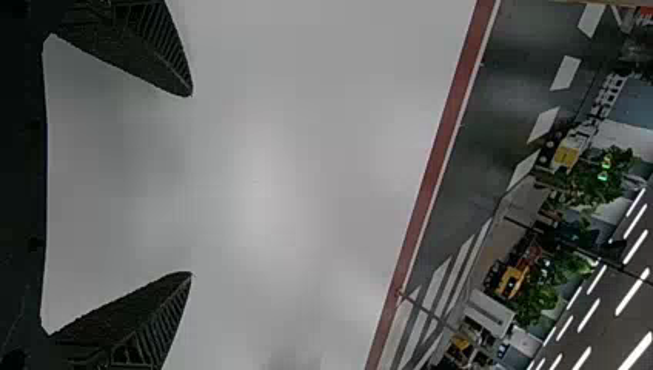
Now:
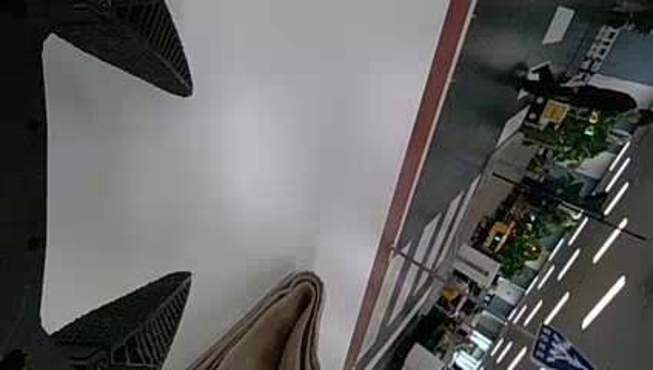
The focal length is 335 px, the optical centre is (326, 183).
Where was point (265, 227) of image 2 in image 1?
[259, 298]
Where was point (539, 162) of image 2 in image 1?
[552, 206]
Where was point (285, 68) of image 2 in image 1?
[286, 136]
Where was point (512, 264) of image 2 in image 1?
[527, 312]
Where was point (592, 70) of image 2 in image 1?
[601, 115]
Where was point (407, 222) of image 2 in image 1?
[416, 266]
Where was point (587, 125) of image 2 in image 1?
[600, 170]
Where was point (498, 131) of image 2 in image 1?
[509, 174]
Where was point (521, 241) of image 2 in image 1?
[536, 288]
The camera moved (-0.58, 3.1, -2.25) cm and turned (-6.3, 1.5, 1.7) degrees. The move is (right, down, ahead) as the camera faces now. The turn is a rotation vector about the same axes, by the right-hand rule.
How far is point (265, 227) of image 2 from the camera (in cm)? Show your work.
In image 1: (259, 298)
Lens distortion: small
With the camera's turn undone = (259, 298) rotated by (6.3, -1.5, -1.7) degrees = (255, 261)
Disparity in y = 261 - 227 = 34 px
Pixels from centre = 261 - 183 = 78 px
Depth = (focal length × move down - pixels from centre × move ahead) / disparity = (335 × 3.1 - 78 × (-2.25)) / 34 = (1038.5 - (-175.5)) / 34 = 1214 / 34 = 35.7 cm
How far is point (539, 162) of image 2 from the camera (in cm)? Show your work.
In image 1: (552, 206)
Lens distortion: small
With the camera's turn undone = (552, 206) rotated by (6.3, -1.5, -1.7) degrees = (539, 163)
Disparity in y = 163 - 162 = 1 px, too small to triangulate
Depth ≈ 873.3 cm
